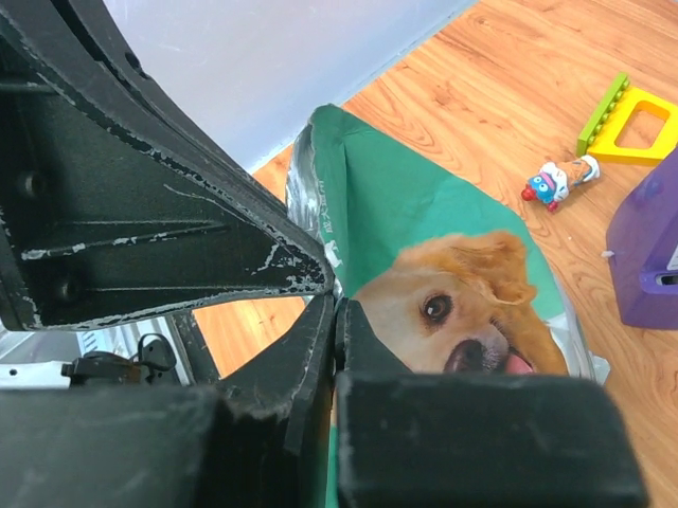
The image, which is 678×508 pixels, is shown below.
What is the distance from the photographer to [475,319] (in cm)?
18.1

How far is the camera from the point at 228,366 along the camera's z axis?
0.536 meters

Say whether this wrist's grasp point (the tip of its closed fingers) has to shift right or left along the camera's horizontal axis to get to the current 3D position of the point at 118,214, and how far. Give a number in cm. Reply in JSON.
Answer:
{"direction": "left", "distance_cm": 5.8}

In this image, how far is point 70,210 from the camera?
0.398 ft

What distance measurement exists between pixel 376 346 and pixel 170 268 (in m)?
0.067

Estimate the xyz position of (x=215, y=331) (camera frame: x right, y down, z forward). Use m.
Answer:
(-0.151, 0.096, 0.564)

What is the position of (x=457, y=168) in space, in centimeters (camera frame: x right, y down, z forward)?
(14.2, -10.2, 53.8)

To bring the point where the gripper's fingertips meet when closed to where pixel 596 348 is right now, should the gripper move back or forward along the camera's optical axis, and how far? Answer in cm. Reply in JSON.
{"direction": "forward", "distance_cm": 25.2}

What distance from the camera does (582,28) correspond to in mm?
563

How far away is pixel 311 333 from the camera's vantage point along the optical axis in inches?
4.23

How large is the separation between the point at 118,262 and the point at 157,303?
16 millimetres

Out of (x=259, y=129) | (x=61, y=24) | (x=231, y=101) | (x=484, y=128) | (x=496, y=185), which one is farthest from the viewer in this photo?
(x=259, y=129)

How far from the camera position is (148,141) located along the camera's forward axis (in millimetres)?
105

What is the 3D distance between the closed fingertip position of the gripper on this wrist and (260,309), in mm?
420

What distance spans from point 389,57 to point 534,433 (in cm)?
71.7

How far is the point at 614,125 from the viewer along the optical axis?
0.470 metres

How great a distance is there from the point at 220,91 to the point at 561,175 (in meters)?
0.444

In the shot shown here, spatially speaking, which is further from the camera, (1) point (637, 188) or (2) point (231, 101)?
(2) point (231, 101)

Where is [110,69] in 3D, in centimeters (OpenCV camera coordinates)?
(-5.5, -4.5, 11.1)

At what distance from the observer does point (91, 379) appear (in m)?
0.413

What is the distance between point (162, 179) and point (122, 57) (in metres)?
0.034

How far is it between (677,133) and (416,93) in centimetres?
30.8

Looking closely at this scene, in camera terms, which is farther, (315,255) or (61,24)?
(315,255)

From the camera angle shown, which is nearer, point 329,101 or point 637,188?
point 637,188

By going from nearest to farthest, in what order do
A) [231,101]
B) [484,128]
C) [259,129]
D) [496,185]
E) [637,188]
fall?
[637,188], [496,185], [484,128], [231,101], [259,129]

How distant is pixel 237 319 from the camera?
1.839 ft

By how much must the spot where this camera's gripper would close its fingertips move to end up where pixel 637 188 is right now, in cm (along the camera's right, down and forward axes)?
(24.3, -7.0, 20.8)
